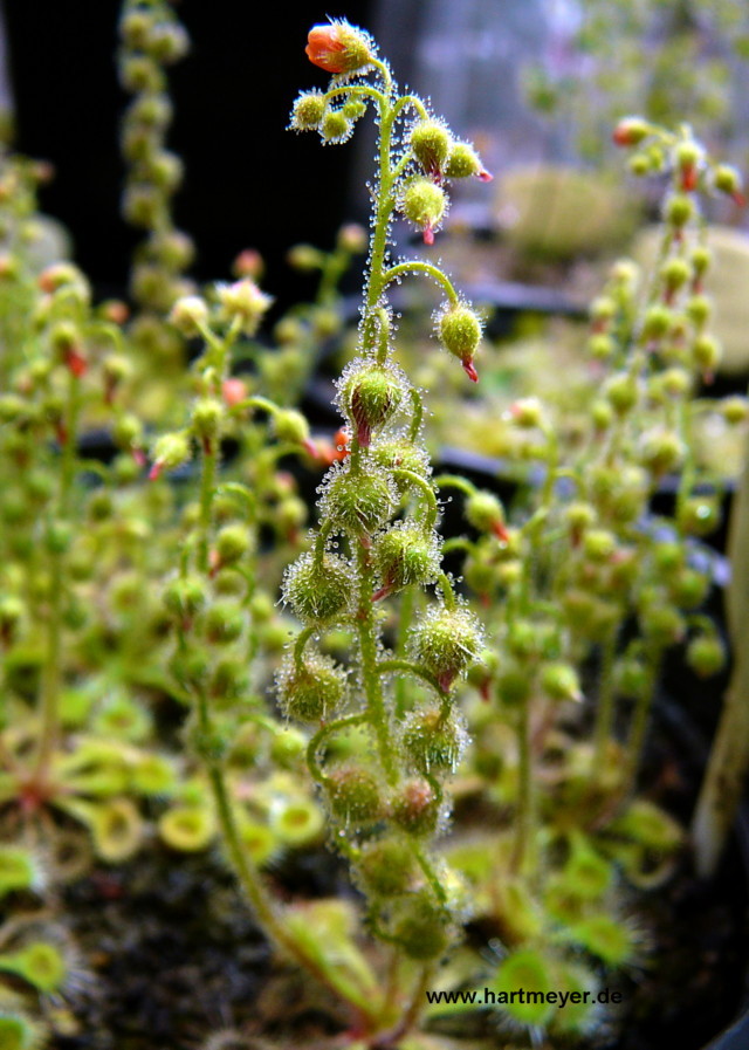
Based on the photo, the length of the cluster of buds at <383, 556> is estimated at 5.6 cm.
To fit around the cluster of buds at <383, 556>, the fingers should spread 1.3 cm.
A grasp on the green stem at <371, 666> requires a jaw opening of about 0.1 cm.
